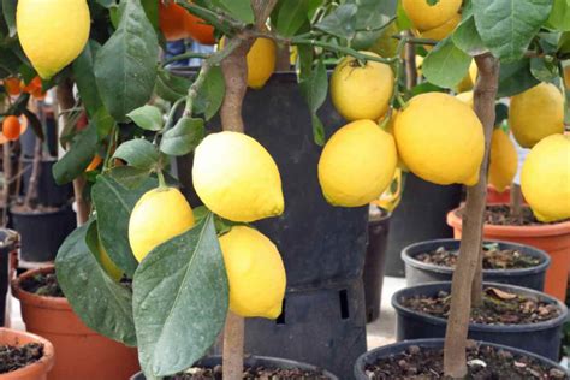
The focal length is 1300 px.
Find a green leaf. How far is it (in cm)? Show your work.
Pixel: (94, 289)
Edges: (66, 238), (130, 345)
Span in the image = sqrt((130 - 66)**2 + (345 - 238)**2) = 125 px
Real span ~ 11.8 cm
Depth = focal length * real span / span in the image = 1300 * 11.8 / 125 = 122.7 cm
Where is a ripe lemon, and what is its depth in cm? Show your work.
Pixel: (440, 140)
Edges: (410, 101), (475, 183)
Span in the image = sqrt((475 - 410)**2 + (183 - 101)**2) = 105 px
Real span ~ 9.1 cm
Depth = focal length * real span / span in the image = 1300 * 9.1 / 105 = 112.7 cm
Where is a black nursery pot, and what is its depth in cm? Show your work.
Pixel: (490, 275)
Edges: (402, 259), (546, 268)
Span in the image = sqrt((546 - 402)**2 + (268 - 259)**2) = 144 px
Real span ~ 20.5 cm
Depth = focal length * real span / span in the image = 1300 * 20.5 / 144 = 185.1 cm
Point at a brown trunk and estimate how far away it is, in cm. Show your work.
Pixel: (65, 119)
Edges: (64, 82), (83, 223)
Span in the image = sqrt((83 - 64)**2 + (223 - 82)**2) = 142 px
Real span ~ 18.2 cm
Depth = focal length * real span / span in the image = 1300 * 18.2 / 142 = 166.6 cm
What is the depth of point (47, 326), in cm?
166.2
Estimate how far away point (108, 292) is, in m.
1.231
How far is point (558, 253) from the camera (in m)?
2.116
